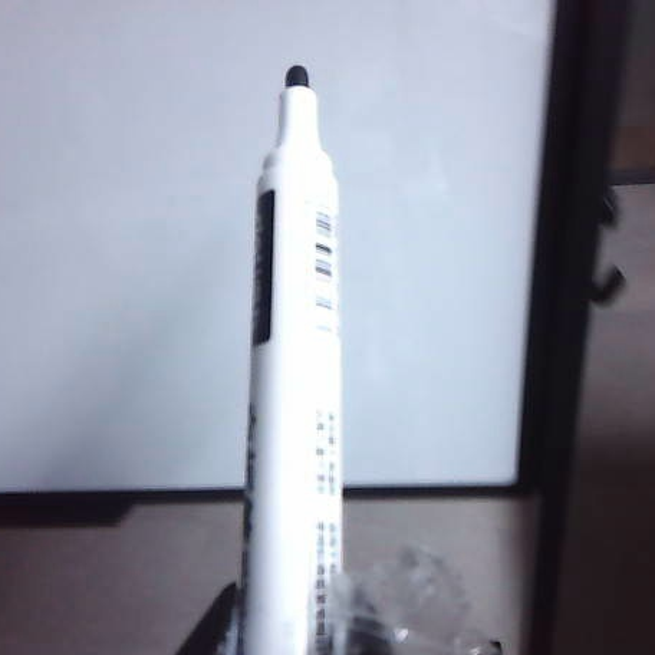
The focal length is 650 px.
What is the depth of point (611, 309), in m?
2.071
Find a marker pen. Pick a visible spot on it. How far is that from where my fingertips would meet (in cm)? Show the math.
Where the fingertips would meet: at (297, 597), depth: about 9.6 cm
Marker pen: at (290, 559), depth: about 8.9 cm
Ahead = object depth - fingertip depth = 8.9 - 9.6 = -0.7 cm
Right of the fingertips: about 0.0 cm
Down from the fingertips: about -0.8 cm
Total distance = sqrt(ahead^2 + right^2 + down^2) = sqrt((-0.7)^2 + 0.0^2 + (-0.8)^2) = 1.1 cm
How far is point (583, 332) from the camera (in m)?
0.418
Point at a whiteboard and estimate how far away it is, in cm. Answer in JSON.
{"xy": [84, 142], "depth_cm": 39.0}
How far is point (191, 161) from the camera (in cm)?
39.2
